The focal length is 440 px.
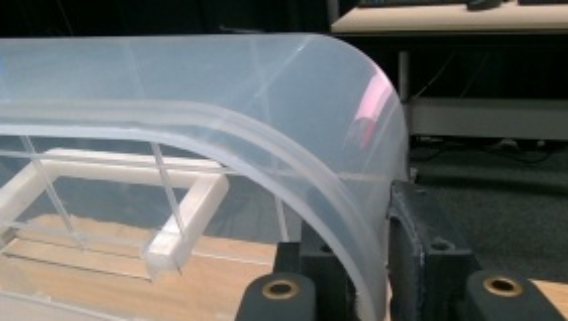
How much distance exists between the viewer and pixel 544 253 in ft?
4.35

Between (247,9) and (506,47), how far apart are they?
106.2 cm

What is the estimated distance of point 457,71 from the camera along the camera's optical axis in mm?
1734

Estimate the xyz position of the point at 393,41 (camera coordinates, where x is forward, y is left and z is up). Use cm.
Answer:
(102.0, -25.6, 27.8)

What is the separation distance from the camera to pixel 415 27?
103.6 cm

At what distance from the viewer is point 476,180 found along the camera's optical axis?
1.75 meters

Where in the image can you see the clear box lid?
[207,95]

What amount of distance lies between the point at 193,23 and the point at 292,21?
52.6cm

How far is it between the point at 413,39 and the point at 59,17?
1025 mm

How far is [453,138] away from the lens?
199.1cm

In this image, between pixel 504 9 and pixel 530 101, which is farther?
pixel 530 101

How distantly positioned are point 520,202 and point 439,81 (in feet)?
1.91

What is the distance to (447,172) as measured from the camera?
6.010 feet

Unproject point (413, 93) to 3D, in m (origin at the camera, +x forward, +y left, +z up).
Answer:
(1.801, -0.540, 0.277)

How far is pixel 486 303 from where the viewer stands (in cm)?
5.9

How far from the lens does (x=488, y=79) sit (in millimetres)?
1715

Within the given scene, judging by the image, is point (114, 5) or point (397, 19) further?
point (114, 5)

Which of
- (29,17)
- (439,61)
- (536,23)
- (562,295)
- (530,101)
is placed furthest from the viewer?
(439,61)
